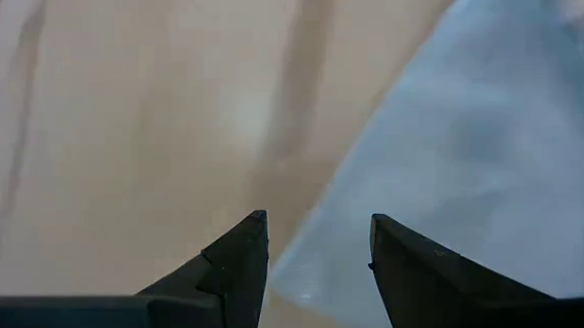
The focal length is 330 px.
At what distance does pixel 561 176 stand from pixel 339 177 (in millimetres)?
157

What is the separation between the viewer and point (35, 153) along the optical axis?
0.365 feet

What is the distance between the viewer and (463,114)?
0.17 meters

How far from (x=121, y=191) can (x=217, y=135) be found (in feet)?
0.14

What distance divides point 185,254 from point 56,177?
0.05 metres

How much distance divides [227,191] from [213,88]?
41 millimetres

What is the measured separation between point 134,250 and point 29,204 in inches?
1.50

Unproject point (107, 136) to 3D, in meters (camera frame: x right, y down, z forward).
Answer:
(-0.066, -0.010, 0.118)

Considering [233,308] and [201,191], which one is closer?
[233,308]

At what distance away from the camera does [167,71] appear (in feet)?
0.40

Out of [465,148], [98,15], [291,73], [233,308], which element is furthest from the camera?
[465,148]

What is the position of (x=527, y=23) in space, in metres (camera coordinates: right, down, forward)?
(0.129, -0.077, 0.182)

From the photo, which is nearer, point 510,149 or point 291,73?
point 291,73

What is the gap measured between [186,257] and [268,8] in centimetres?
10.5

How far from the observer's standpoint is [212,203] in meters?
0.13

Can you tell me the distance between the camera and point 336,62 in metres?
0.15

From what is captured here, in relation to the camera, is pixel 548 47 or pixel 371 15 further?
pixel 548 47

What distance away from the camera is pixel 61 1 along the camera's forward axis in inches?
4.29

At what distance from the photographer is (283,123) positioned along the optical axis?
0.14 meters

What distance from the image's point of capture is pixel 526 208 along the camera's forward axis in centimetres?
20.0

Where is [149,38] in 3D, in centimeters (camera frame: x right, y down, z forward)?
(-5.1, -4.5, 11.9)

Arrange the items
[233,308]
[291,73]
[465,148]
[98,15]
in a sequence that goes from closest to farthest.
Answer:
[233,308] < [98,15] < [291,73] < [465,148]

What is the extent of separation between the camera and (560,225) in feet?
0.70
